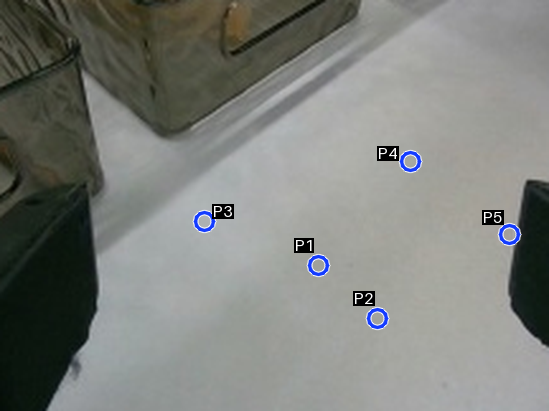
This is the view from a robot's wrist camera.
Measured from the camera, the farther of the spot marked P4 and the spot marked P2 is the spot marked P4.
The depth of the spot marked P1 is 9 inches.
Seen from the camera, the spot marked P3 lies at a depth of 9 inches.
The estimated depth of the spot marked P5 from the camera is 10 inches.
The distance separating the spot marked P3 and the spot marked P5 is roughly 5 inches.
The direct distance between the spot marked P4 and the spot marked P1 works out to 3 inches.
